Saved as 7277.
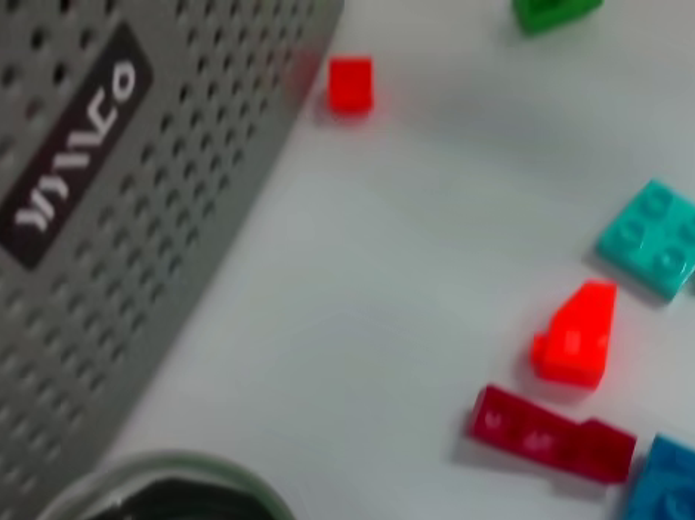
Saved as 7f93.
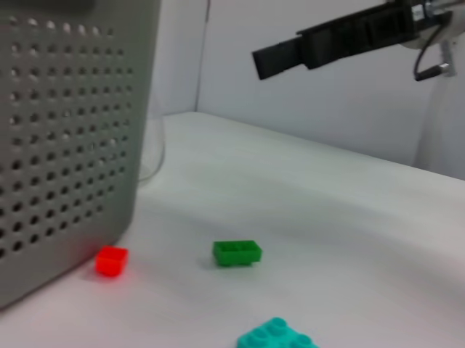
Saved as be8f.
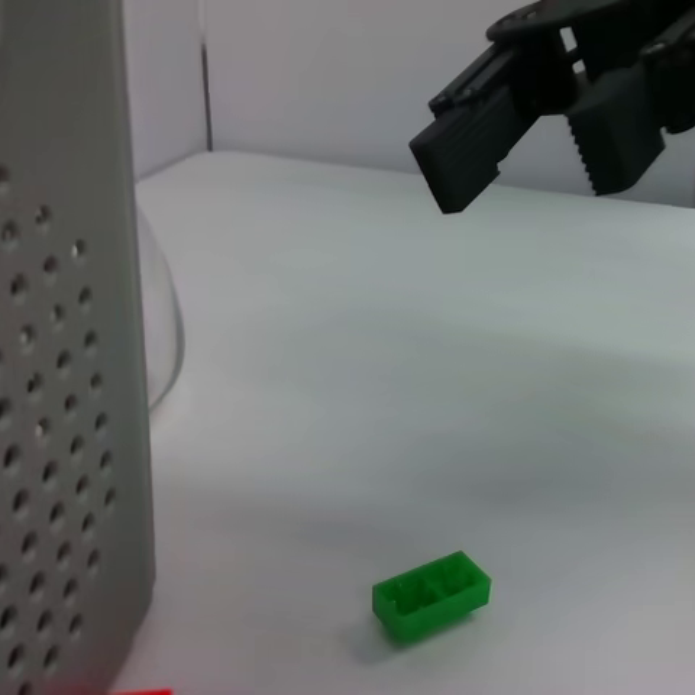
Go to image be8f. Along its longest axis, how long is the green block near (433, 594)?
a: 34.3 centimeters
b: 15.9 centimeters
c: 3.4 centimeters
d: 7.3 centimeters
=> c
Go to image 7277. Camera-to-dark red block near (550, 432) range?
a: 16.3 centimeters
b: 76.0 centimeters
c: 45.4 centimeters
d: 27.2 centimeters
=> d
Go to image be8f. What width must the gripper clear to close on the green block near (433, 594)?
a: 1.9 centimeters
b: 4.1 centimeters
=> a
